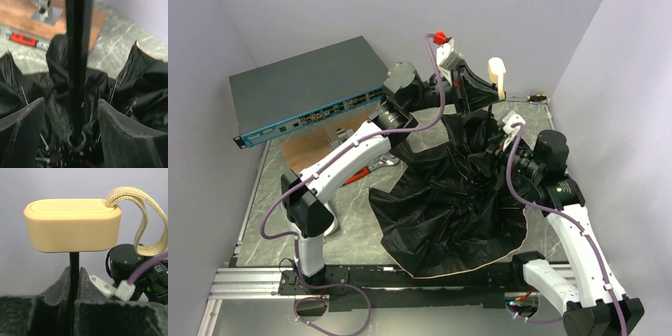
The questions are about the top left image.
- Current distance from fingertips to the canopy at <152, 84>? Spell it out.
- twenty-nine centimetres
